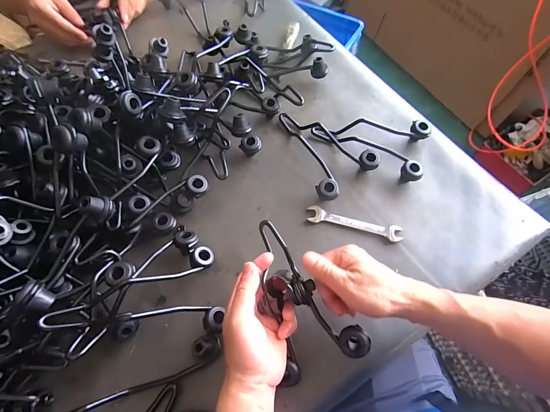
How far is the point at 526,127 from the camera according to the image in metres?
1.252

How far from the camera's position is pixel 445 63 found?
4.908ft

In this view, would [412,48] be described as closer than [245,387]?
No

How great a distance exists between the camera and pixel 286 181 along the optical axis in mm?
500

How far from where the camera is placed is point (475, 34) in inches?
50.85

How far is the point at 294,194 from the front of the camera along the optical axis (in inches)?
19.18

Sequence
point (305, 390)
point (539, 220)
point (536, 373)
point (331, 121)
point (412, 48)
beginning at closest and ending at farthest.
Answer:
1. point (536, 373)
2. point (305, 390)
3. point (539, 220)
4. point (331, 121)
5. point (412, 48)

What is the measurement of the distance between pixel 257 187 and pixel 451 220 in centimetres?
31.0

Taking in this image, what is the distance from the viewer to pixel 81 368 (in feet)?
1.291

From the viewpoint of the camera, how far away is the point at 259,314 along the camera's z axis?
0.341 m

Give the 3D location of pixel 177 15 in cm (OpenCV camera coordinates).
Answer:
(-22.5, -44.2, 72.5)

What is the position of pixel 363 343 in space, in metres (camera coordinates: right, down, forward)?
(0.096, 0.149, 0.313)

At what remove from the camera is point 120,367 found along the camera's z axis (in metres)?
0.398

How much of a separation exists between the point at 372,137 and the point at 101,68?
0.524 metres

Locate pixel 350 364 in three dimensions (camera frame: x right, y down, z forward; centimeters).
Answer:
(10.2, 21.5, 39.0)

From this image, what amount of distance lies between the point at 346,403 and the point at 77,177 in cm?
53.3

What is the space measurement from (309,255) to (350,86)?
0.405 metres

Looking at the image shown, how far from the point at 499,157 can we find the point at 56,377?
62.22 inches

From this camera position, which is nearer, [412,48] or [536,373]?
[536,373]

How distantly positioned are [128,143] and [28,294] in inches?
9.17

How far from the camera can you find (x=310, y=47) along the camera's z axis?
0.625m

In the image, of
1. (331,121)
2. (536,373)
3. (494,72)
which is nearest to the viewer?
(536,373)
